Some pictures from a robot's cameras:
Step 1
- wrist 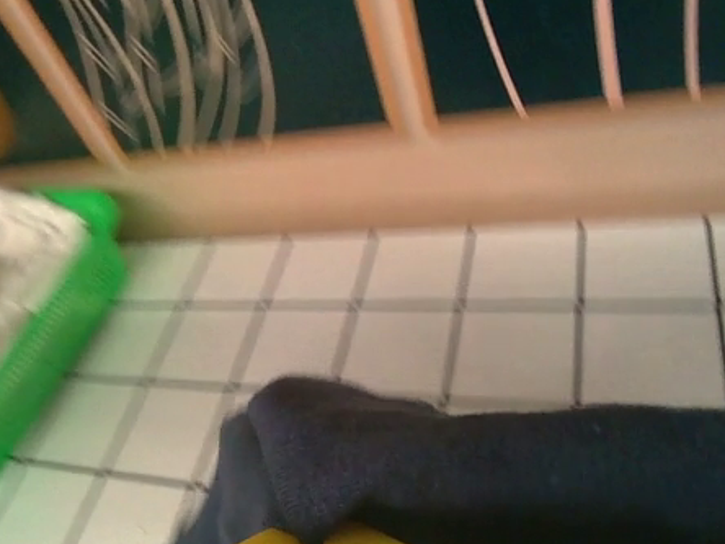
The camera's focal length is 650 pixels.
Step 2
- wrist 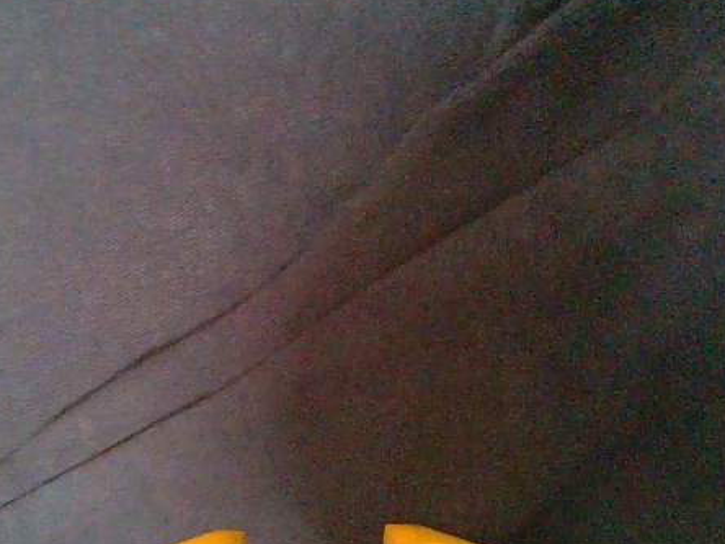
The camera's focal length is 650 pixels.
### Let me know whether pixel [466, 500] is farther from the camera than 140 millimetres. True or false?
false

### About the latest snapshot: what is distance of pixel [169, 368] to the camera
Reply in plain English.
Roughly 120 millimetres from the viewpoint.

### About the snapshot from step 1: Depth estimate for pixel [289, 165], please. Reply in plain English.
That's 662 millimetres.

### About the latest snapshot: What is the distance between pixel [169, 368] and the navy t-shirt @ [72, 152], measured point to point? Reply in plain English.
It's about 50 millimetres.

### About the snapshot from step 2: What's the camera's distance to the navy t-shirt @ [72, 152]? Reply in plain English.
Roughly 131 millimetres from the viewpoint.

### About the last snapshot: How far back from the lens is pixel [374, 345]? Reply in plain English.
It's about 105 millimetres away.

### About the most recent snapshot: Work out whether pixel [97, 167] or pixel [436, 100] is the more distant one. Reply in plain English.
Pixel [97, 167], I'd say.

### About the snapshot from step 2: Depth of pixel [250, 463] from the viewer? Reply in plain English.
113 millimetres from the camera.

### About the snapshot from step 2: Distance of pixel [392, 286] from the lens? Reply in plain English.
Roughly 104 millimetres.

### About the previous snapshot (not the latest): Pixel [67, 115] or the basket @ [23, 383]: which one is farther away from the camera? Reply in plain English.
It's pixel [67, 115].

